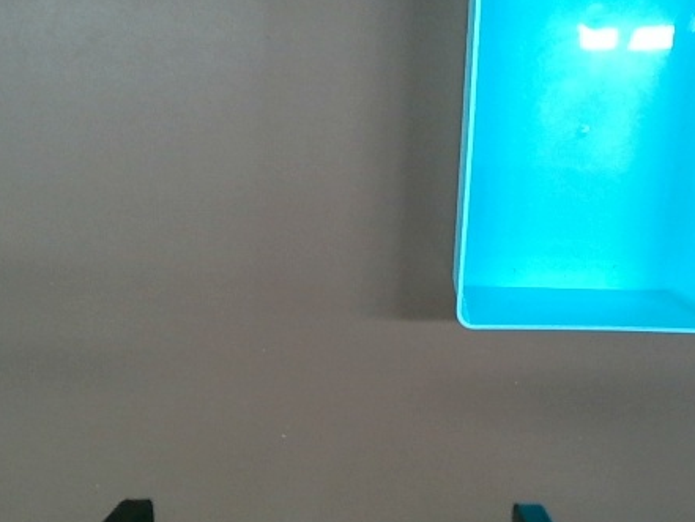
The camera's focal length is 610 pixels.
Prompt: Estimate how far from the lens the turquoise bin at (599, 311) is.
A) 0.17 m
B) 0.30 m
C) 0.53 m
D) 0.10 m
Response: C) 0.53 m

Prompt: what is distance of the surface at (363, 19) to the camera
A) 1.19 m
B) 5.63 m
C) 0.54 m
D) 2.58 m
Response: C) 0.54 m

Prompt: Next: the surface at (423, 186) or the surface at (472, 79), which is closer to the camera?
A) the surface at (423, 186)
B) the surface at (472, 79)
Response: B) the surface at (472, 79)

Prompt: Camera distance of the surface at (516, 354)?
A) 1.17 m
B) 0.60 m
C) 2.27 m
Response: B) 0.60 m

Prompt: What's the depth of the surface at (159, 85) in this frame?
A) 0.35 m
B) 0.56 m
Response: B) 0.56 m

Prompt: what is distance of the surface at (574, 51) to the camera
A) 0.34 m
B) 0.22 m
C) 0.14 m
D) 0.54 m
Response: D) 0.54 m

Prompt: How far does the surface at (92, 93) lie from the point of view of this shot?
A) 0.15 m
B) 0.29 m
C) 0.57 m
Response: C) 0.57 m

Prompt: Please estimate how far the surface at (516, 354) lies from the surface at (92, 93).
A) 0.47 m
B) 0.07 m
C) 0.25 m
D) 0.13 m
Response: A) 0.47 m

